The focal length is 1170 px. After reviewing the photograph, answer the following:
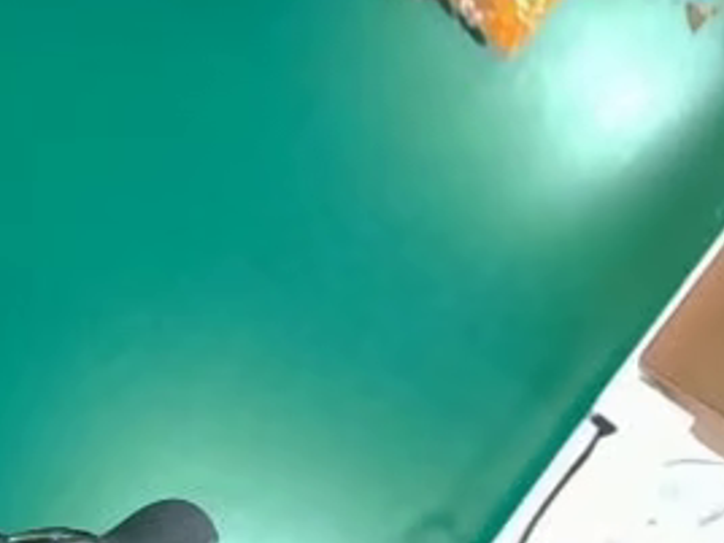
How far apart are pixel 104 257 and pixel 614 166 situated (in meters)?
0.305

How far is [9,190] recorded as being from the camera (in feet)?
1.178

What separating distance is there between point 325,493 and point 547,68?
23.1 centimetres

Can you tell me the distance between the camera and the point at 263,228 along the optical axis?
44.7 cm

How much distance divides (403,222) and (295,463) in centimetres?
12.8

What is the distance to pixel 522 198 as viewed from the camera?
560mm

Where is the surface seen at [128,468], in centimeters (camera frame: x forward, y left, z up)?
(46.6, 9.4, -8.0)

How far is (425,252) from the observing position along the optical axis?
0.529 m

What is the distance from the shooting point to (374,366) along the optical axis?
55.0 centimetres

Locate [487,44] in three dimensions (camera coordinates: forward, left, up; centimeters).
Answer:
(48.4, -5.2, 9.3)

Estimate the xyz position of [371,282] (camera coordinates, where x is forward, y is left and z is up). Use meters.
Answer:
(0.514, -0.004, -0.005)

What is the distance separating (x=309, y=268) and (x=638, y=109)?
0.216 m

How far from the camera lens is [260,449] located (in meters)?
0.520

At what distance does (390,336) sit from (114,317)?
16.5 centimetres

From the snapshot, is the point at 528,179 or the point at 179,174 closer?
the point at 179,174

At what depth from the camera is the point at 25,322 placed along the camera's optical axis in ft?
1.281

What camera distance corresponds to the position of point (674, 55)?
58.9 centimetres

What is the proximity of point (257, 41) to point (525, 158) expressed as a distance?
186 mm

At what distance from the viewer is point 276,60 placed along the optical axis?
408 mm
